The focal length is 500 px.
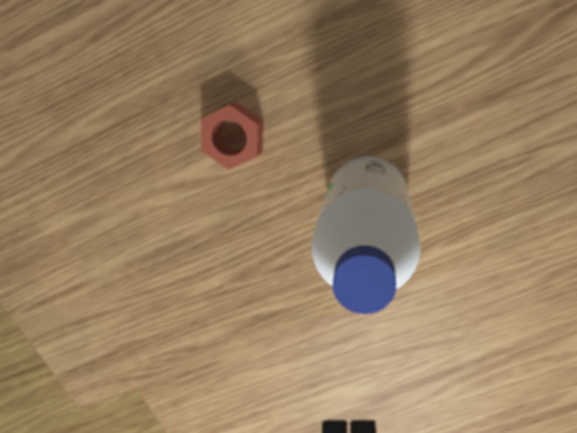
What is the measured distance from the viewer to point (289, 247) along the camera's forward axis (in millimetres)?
392

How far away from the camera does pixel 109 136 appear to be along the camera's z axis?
0.387m

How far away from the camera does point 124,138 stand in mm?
385

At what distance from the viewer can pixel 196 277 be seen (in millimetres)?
413

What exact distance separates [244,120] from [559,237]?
24.6 cm

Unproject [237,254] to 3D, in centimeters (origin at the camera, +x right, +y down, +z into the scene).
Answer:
(-3.9, 3.0, 40.1)

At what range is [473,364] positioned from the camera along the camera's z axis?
0.402 meters

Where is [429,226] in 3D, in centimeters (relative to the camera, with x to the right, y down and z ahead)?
(10.6, 0.8, 36.8)

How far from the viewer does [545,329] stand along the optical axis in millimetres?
382

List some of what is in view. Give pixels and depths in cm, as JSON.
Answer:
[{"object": "nut", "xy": [216, 143], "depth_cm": 36.1}, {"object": "bottle", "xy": [366, 234], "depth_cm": 24.4}]

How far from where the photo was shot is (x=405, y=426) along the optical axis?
431mm

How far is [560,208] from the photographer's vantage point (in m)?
0.347

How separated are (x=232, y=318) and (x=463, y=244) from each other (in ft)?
0.642
